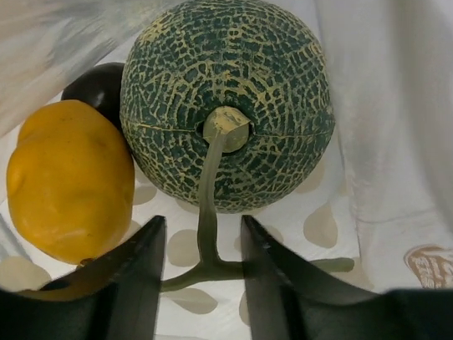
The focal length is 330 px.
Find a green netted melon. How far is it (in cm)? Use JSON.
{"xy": [237, 53], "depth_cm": 13.6}
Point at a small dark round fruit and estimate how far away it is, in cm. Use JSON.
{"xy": [96, 88], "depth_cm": 19.5}
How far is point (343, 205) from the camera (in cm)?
24.0
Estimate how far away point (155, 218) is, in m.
0.138
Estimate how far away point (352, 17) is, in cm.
22.7
